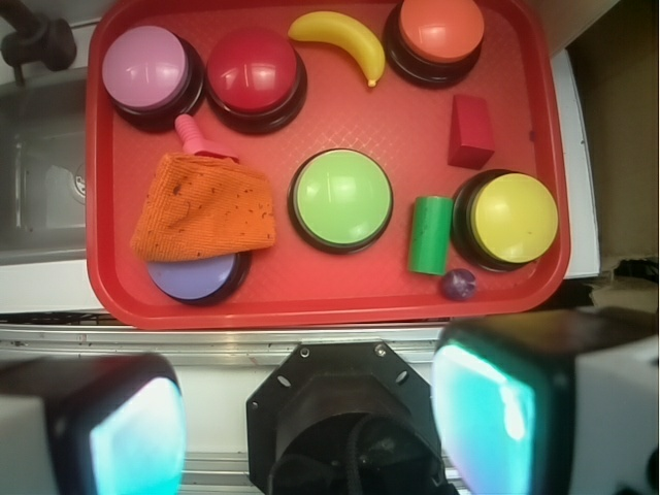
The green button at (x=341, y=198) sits 266 mm from the camera.
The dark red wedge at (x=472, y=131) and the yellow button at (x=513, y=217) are 78 mm apart.
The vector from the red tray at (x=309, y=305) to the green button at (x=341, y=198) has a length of 93 mm.
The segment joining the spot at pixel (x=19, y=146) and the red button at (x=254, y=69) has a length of 246 mm.
